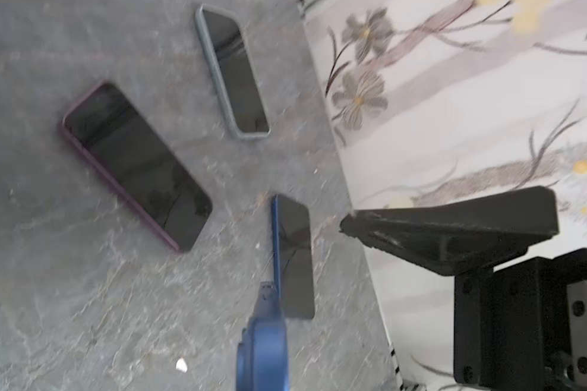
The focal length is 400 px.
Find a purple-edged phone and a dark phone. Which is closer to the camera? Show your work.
Purple-edged phone: at (106, 130), depth ~ 33.0 cm
Dark phone: at (288, 211), depth ~ 51.6 cm
Compare the depths: 33.0 < 51.6
Closer to the camera: purple-edged phone
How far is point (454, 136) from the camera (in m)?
0.67
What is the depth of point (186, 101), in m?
0.43
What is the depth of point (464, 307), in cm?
20.0
